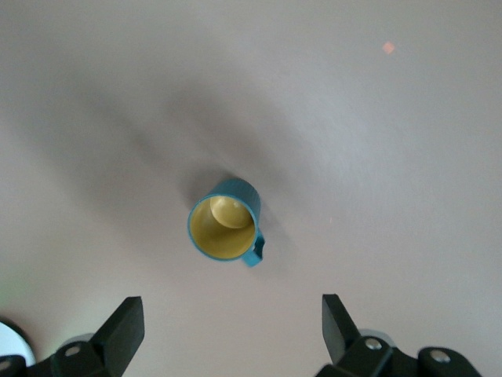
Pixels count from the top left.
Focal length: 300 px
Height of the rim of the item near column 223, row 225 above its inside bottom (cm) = 8
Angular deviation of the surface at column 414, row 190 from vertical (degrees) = 90
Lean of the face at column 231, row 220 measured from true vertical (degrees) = 86
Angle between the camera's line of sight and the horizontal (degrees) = 75
